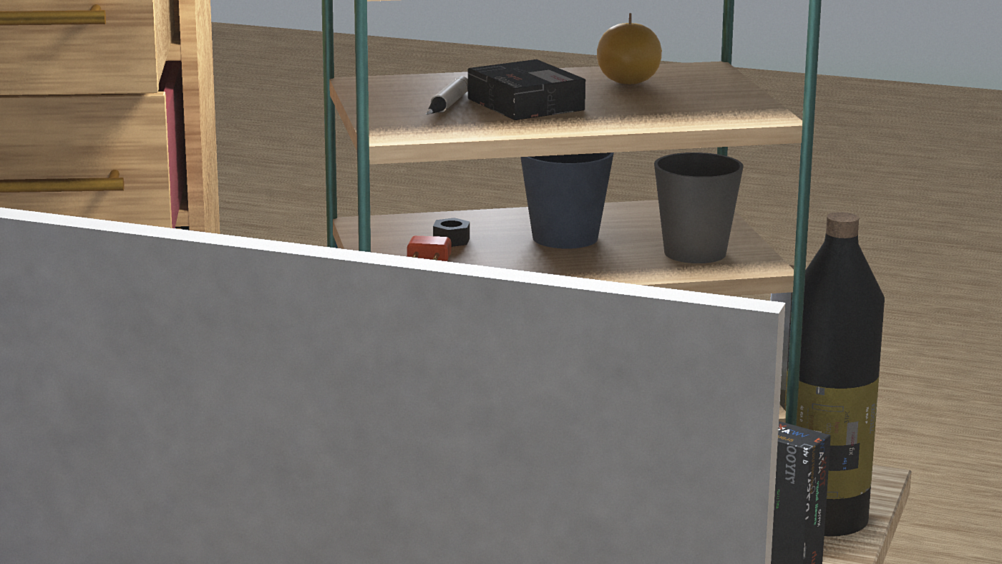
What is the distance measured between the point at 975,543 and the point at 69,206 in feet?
6.718

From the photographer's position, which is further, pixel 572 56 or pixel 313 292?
pixel 572 56

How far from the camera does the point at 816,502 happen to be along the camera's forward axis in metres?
1.822

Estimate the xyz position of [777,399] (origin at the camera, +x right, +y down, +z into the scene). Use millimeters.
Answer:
(174, 74, 1307)

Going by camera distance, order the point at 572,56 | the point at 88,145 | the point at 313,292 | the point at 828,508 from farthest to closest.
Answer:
the point at 572,56, the point at 828,508, the point at 88,145, the point at 313,292

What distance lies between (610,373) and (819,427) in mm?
694

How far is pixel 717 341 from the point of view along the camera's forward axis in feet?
4.248

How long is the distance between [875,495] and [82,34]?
934 millimetres

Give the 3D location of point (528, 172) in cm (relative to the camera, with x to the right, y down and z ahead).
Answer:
(2.5, -10.0, 189.9)

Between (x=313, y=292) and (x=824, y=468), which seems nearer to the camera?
(x=313, y=292)

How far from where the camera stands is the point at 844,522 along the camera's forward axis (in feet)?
6.587

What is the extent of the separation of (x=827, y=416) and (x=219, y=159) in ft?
12.109

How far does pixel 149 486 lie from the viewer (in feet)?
4.844

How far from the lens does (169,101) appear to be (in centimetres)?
183.0

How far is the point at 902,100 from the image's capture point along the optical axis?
610.0cm

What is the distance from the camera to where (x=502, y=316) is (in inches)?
52.74

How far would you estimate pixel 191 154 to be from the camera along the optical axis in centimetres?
188.4
